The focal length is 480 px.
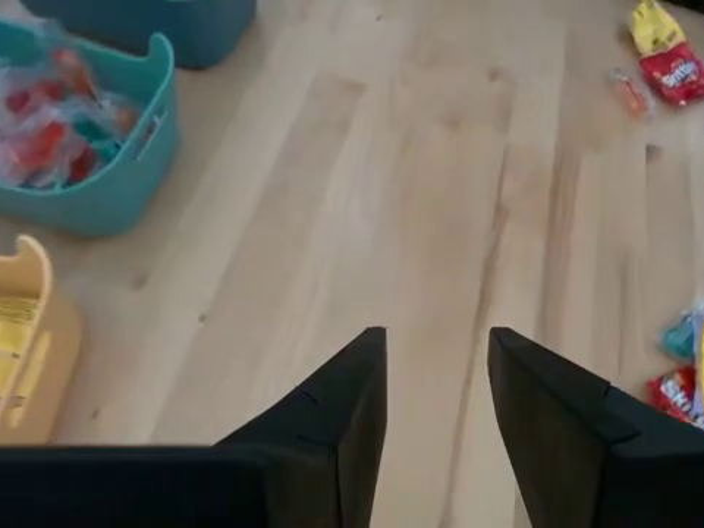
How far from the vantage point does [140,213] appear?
1.179 ft

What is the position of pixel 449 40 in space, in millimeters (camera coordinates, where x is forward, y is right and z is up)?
(484, 101, 231)

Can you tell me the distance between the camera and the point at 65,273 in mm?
345

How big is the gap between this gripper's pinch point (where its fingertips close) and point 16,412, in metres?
0.24

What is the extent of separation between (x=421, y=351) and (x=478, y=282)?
0.07 metres

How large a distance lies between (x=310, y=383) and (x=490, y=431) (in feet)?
0.91

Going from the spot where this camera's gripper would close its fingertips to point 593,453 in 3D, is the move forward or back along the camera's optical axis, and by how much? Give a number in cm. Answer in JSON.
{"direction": "back", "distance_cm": 4.9}

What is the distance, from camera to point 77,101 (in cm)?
35.8

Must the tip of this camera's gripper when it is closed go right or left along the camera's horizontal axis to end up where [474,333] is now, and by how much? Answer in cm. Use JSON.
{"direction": "right", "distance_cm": 7.0}

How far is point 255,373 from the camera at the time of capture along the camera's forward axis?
1.063ft

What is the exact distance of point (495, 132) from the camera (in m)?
0.44

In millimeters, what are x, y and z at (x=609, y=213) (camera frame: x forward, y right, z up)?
(406, 231, 46)

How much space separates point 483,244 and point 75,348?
0.965ft

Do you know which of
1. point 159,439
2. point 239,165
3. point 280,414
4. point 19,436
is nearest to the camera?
point 280,414

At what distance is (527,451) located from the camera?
8.2cm

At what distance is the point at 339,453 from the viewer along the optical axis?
2.38 inches

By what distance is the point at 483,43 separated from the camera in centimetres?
48.8

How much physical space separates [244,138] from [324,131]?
68 millimetres

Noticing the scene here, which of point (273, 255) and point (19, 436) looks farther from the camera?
point (273, 255)

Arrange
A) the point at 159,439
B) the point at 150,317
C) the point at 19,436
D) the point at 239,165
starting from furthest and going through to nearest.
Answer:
the point at 239,165 → the point at 150,317 → the point at 159,439 → the point at 19,436

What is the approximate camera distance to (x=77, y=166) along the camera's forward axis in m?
0.35

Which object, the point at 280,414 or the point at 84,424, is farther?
the point at 84,424

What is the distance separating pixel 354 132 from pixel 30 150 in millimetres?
235

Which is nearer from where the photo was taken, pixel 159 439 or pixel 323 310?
pixel 159 439

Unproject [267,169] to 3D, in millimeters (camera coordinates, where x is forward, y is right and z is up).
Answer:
(397, -67, 77)

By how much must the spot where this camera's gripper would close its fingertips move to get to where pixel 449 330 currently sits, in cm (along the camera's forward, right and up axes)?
(24.0, 5.1, -2.9)

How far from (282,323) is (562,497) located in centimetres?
28.4
